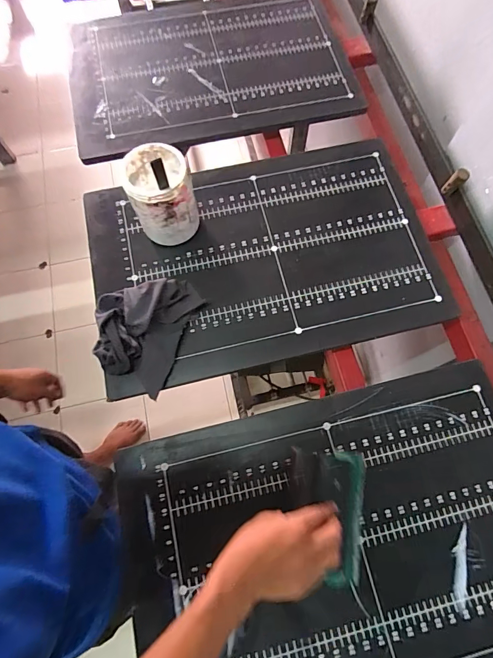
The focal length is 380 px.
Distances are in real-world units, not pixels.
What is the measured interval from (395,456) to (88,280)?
4.880ft

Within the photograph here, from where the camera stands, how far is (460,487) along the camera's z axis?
0.55 meters

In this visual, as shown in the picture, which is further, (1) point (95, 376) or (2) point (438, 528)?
(1) point (95, 376)

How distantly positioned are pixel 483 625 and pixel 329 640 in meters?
0.21

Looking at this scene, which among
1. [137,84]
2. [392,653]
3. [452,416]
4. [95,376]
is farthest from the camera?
[95,376]

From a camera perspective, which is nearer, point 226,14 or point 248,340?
point 248,340

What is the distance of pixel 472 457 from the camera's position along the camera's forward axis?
568 millimetres

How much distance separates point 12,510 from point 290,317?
44.8cm

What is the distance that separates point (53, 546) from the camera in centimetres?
39.8

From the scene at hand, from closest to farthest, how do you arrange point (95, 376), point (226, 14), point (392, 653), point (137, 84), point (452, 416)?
point (392, 653), point (452, 416), point (137, 84), point (226, 14), point (95, 376)

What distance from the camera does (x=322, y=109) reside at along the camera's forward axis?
2.679ft

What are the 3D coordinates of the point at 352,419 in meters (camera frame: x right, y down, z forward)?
(0.168, 0.141, 0.589)

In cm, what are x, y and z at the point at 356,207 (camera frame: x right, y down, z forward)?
(21.2, -23.1, 71.5)

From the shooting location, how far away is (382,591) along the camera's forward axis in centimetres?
51.2

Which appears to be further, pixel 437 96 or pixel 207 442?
pixel 437 96

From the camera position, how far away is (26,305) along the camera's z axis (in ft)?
5.53

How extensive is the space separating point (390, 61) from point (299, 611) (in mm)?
1076

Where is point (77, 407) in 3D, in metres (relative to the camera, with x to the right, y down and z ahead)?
(-0.655, 0.307, 1.515)

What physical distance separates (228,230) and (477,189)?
0.47 m

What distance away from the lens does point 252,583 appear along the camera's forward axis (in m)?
0.42

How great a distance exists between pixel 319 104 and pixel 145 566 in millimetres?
912

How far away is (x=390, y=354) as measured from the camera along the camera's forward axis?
1250 millimetres

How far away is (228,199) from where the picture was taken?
72.5 cm
